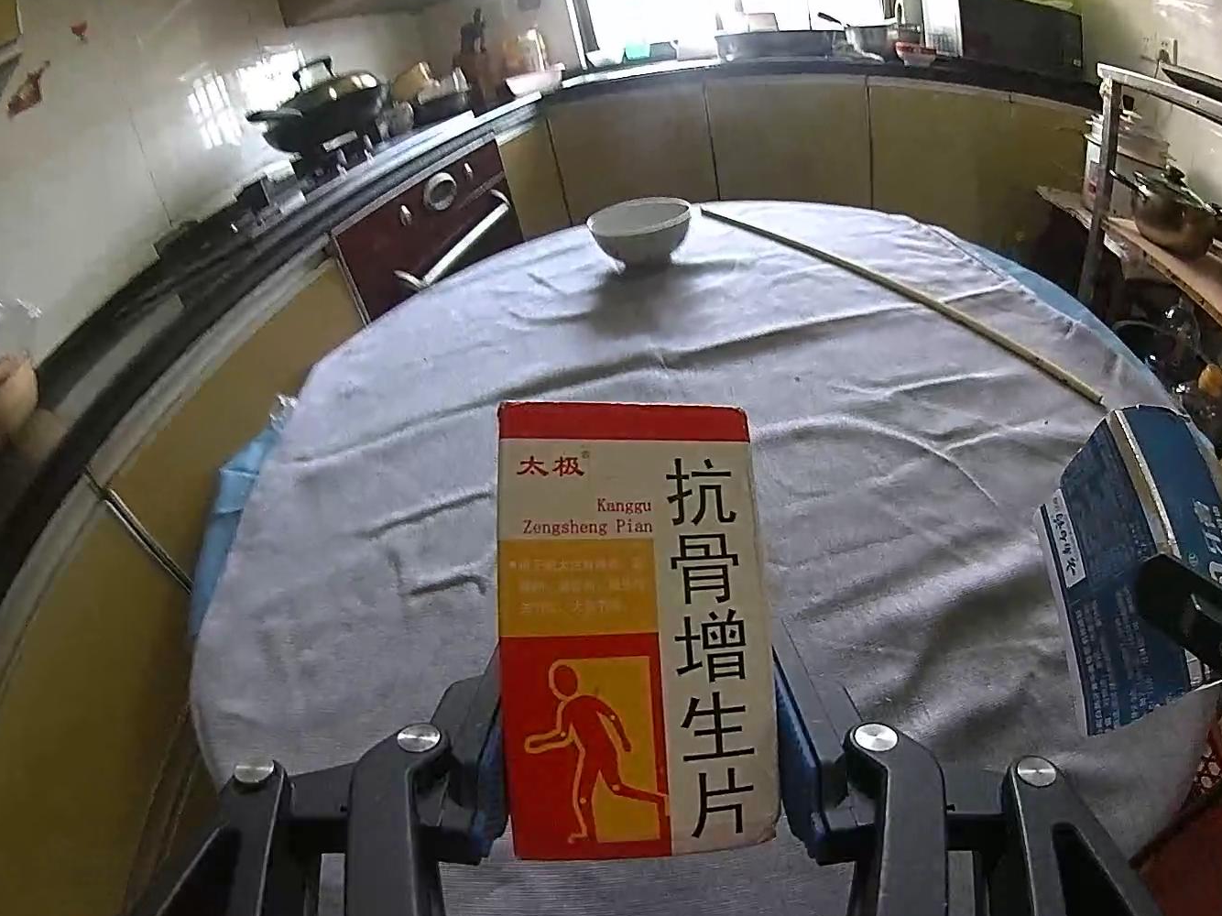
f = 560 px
Operator: For a 100 millimeters opening, is the medicine box at [637, 629] narrow enough?
Robot: Yep
Operator: distance camera the medicine box at [637, 629]
I need it in millimetres. No need to be exact.
Robot: It's 90 millimeters away.
Operator: Quick one: depth of the desk at [870, 446]? I need it in millimetres. No need to be exact.
Robot: Depth: 345 millimeters.
